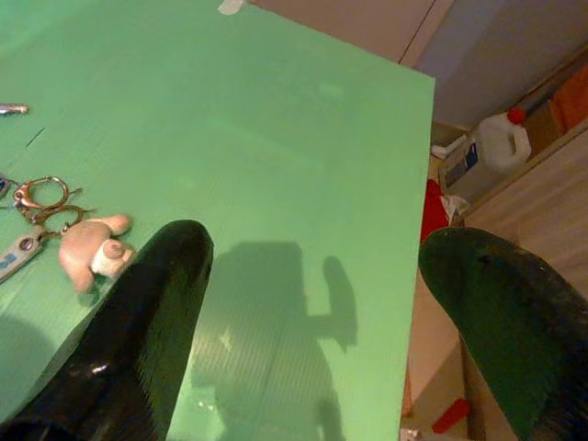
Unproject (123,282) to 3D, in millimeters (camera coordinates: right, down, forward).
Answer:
(-32, 12, 69)

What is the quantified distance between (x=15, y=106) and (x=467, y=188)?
0.93 metres

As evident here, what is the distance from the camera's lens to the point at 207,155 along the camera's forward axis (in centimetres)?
28.0

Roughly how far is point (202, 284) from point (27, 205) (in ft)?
0.63

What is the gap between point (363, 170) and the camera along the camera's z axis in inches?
12.29

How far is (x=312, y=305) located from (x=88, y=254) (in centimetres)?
13.8

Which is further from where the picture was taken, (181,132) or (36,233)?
(181,132)

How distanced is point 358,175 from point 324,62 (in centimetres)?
14.1

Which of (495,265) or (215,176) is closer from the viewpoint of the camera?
(495,265)

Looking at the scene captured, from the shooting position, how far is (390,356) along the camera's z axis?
238 millimetres

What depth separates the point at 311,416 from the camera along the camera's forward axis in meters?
0.21

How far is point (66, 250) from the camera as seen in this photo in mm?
207

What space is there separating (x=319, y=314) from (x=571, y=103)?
0.88 metres

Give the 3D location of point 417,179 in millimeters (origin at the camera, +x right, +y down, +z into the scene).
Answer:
(109, -34, 322)

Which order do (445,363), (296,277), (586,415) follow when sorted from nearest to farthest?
(586,415)
(296,277)
(445,363)

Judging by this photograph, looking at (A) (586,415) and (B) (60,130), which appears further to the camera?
(B) (60,130)

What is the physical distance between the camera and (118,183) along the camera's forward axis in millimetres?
250

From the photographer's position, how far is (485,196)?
0.86 m

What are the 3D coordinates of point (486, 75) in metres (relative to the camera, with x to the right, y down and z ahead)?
(0.472, -0.348, 0.893)

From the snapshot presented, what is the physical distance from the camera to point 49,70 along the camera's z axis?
0.28 meters

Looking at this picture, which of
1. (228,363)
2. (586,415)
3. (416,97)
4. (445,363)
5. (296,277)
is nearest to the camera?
(586,415)

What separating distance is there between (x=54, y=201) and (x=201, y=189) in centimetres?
9.1

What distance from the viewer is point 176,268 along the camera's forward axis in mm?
76
